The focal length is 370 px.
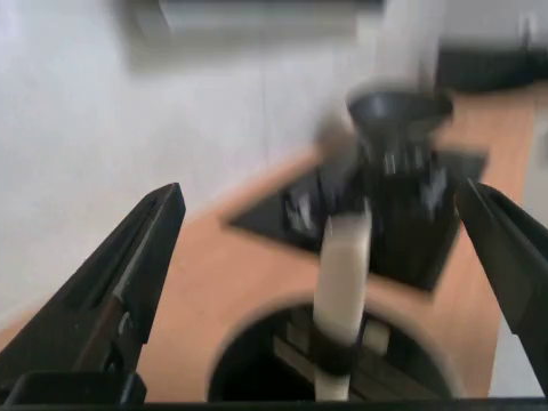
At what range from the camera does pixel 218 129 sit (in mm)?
856

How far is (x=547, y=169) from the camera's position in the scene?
1707mm

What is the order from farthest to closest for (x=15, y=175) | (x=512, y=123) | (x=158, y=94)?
(x=512, y=123) → (x=158, y=94) → (x=15, y=175)

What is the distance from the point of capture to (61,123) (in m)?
0.56

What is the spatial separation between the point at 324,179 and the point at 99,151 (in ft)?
1.72

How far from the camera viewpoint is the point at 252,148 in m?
0.98

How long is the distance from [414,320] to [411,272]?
121 mm

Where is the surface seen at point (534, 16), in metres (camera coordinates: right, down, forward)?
(1.235, -0.895, 1.655)

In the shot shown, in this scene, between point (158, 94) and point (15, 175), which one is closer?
point (15, 175)

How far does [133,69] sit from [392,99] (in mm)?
813

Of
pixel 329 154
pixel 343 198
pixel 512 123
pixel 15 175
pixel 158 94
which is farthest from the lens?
pixel 512 123

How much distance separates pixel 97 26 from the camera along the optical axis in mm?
565

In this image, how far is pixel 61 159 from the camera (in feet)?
1.88

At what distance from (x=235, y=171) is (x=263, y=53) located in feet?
0.98

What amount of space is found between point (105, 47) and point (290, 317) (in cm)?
53.0

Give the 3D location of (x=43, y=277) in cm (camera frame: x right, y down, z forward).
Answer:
(-36.2, 11.5, 59.8)

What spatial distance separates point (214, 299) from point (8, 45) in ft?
1.43

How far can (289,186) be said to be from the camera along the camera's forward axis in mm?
932

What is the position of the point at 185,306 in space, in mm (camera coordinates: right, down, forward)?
(-132, 153, 565)

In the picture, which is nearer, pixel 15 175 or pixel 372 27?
pixel 15 175

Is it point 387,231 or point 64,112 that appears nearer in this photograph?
point 64,112

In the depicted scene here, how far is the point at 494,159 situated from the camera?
1.08m

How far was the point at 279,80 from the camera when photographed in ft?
3.22
